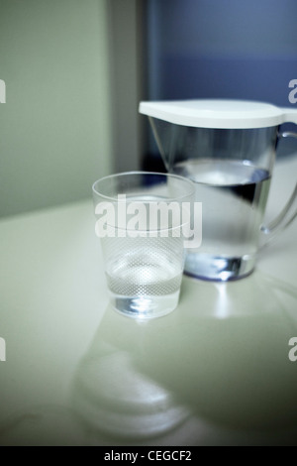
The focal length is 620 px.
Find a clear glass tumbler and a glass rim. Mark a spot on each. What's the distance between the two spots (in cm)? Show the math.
Clear glass tumbler: pixel (143, 239), depth ≈ 44.8 cm
Glass rim: pixel (145, 174), depth ≈ 50.1 cm
Gap in the image plane ≈ 5.3 cm
Depth gap = 50.1 − 44.8 = 5.3 cm
Total distance = √(gap in the image plane² + depth gap²) = √(5.3² + 5.3²) = 7.5 cm
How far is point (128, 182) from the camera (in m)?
0.501
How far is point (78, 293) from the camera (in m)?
0.497
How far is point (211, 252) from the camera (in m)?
0.503
